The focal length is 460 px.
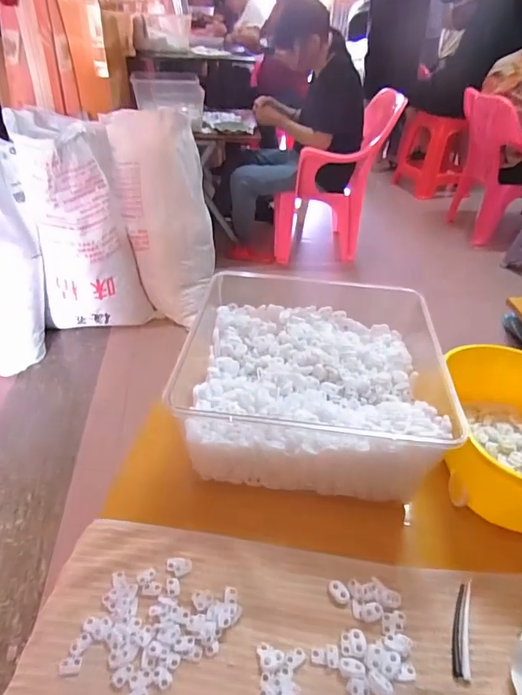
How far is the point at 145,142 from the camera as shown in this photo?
146.3 centimetres

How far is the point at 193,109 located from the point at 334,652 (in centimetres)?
213.1

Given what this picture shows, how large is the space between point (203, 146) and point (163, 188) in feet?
1.833

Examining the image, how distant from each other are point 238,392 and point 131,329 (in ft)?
3.951

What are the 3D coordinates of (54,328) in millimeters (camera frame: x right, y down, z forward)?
(-712, -66, 1595)

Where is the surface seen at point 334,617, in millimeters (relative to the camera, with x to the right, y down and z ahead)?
(69, 255, 434)

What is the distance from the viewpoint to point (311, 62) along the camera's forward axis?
183.1 cm

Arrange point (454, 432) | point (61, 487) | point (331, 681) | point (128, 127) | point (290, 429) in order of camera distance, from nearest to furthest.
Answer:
point (331, 681)
point (454, 432)
point (290, 429)
point (61, 487)
point (128, 127)

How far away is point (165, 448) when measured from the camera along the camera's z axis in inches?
22.72

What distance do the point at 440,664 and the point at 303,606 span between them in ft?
0.415

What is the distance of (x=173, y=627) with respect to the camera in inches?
16.47

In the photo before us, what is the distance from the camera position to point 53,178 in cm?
131.3

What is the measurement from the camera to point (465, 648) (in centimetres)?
41.5

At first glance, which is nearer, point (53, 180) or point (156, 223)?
point (53, 180)

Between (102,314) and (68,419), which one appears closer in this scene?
(68,419)

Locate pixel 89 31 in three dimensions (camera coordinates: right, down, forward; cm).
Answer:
(-63.1, -116.6, 170.3)

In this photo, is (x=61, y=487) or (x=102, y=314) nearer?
(x=61, y=487)

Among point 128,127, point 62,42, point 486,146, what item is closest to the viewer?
point 128,127

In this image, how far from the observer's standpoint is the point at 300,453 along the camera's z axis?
1.590 ft

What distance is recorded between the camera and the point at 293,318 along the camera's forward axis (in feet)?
2.186

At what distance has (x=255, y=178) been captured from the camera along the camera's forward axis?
205.3cm

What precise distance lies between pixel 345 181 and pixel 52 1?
1.294 meters

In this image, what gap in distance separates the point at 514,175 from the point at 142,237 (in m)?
1.810
